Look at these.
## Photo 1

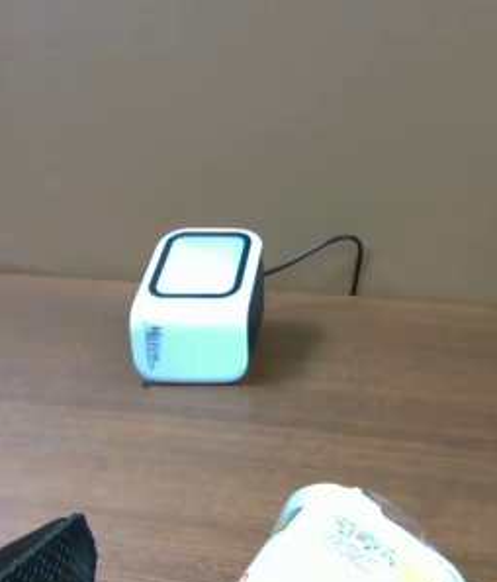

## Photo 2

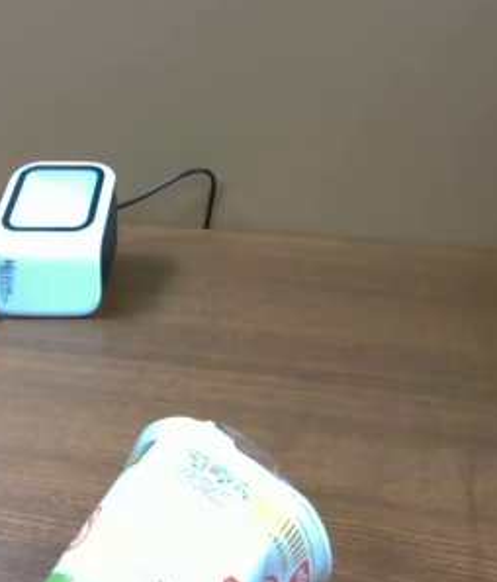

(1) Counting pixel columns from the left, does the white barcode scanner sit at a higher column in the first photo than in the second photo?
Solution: Yes.
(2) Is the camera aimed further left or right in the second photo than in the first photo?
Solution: Right.
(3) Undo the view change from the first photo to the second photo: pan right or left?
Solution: Left.
